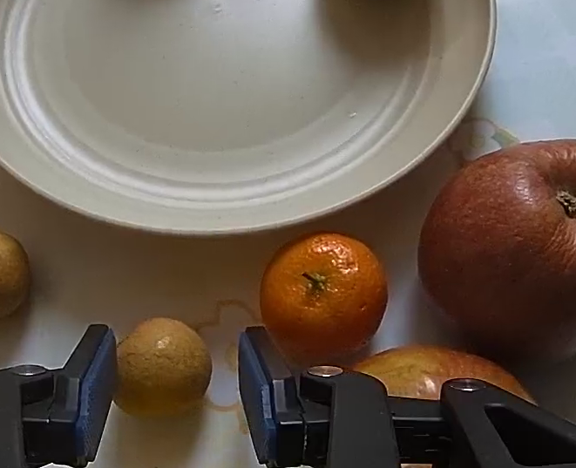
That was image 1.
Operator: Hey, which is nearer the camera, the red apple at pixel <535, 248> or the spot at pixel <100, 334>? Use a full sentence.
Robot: Comparing the red apple at pixel <535, 248> and the spot at pixel <100, 334>, the smaller distance from the camera belongs to the spot at pixel <100, 334>.
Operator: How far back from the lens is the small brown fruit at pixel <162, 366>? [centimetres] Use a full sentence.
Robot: The small brown fruit at pixel <162, 366> appears at a camera distance of 14.1cm.
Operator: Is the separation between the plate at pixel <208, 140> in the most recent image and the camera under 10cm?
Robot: no
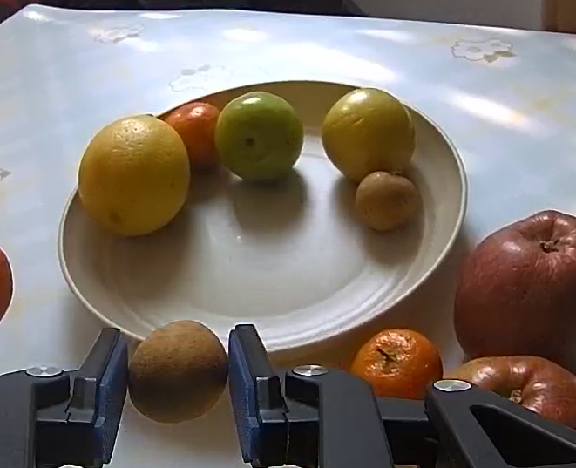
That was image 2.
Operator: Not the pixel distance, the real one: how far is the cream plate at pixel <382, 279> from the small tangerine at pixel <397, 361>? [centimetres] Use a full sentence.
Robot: The direct distance between the cream plate at pixel <382, 279> and the small tangerine at pixel <397, 361> works out to 6.5cm.
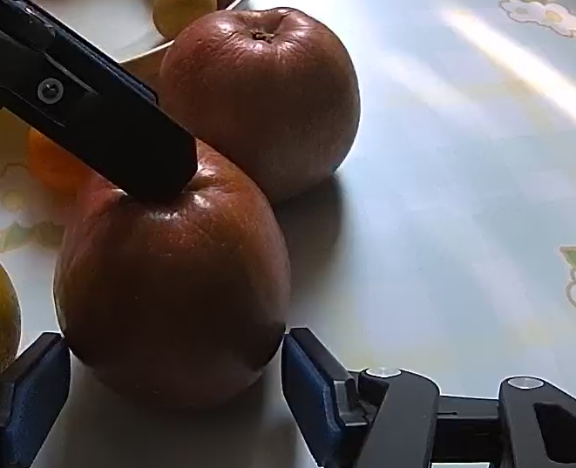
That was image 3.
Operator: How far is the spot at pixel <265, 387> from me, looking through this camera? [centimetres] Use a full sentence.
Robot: Seen from the camera, the spot at pixel <265, 387> lies at a depth of 17.8cm.
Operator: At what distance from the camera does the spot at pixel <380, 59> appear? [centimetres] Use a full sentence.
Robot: The spot at pixel <380, 59> has a depth from the camera of 27.2cm.
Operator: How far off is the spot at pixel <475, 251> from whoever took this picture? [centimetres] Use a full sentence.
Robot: The range from the camera to the spot at pixel <475, 251> is 21.3cm.
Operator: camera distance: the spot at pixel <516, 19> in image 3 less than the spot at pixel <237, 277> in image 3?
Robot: no
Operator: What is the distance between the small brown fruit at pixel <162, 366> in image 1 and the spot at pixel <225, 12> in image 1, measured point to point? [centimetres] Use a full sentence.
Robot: A string stretched from the small brown fruit at pixel <162, 366> in image 1 to the spot at pixel <225, 12> in image 1 would measure 14.5cm.
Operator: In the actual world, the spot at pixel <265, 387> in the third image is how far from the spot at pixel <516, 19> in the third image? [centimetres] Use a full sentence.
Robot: Taking depth into account, the spot at pixel <265, 387> in the third image and the spot at pixel <516, 19> in the third image are 22.8cm apart.
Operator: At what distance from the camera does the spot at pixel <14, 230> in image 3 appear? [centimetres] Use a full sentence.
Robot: The spot at pixel <14, 230> in image 3 has a depth from the camera of 20.5cm.
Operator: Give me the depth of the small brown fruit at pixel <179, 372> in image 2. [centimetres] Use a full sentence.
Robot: The range from the camera to the small brown fruit at pixel <179, 372> in image 2 is 13.3cm.
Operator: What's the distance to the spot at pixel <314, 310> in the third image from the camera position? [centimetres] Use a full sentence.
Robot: Looking through the camera, the spot at pixel <314, 310> in the third image is about 19.5cm away.
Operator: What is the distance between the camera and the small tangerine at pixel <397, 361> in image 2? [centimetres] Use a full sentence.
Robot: Along the camera's viewing axis, the small tangerine at pixel <397, 361> in image 2 is 22.7cm out.
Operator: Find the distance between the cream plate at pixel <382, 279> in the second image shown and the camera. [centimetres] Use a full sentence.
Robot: The distance from the camera to the cream plate at pixel <382, 279> in the second image shown is 28.7cm.
